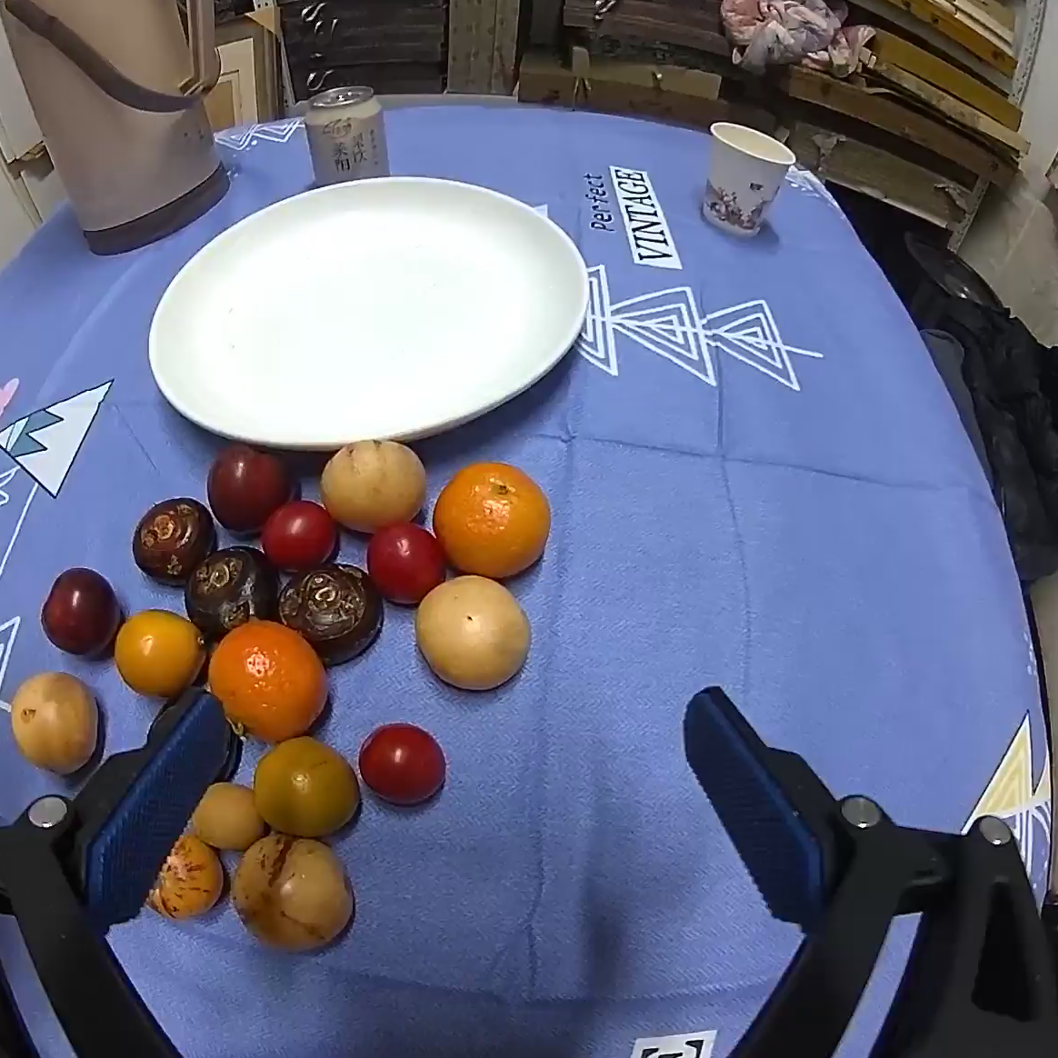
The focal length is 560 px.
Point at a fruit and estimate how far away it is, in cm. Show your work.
Position in the image: (317, 631)
Edge pixels: (300, 575), (371, 643)
Size in pixels = √((371 − 300)² + (643 − 575)²) = 98 px
Physical size ≈ 4.0 cm
Depth = focal length × physical size ÷ size in pixels = 560 × 4.0 ÷ 98 = 22.9 cm
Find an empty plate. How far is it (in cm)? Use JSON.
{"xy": [372, 304], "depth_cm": 31.8}
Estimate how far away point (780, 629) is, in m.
0.221
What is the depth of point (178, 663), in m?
0.200
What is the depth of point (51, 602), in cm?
20.4
